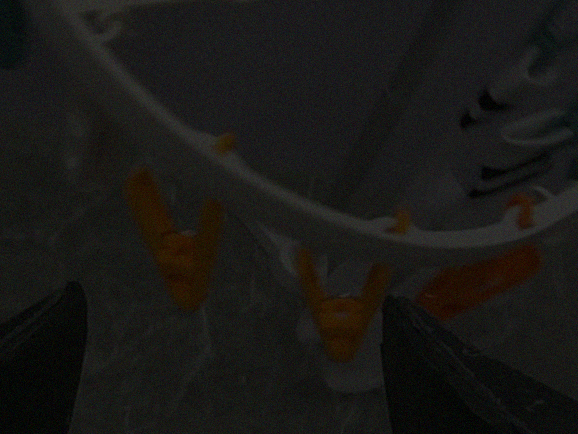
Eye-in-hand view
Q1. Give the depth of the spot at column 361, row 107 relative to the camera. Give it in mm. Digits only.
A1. 814

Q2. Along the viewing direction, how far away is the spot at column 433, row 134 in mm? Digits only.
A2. 862

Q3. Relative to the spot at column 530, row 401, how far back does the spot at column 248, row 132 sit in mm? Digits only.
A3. 728

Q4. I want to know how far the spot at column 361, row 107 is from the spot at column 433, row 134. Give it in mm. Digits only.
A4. 106

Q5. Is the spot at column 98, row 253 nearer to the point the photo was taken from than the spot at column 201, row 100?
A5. Yep

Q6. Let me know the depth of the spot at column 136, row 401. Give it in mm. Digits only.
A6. 588

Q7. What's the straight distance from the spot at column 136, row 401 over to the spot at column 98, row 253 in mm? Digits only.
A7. 157

